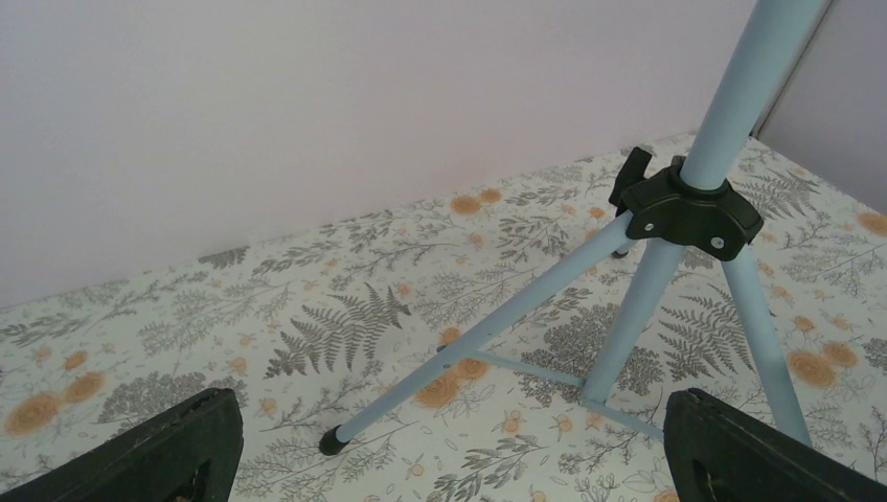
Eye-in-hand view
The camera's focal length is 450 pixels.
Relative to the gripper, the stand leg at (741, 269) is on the right.
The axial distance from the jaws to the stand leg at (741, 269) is twelve centimetres.
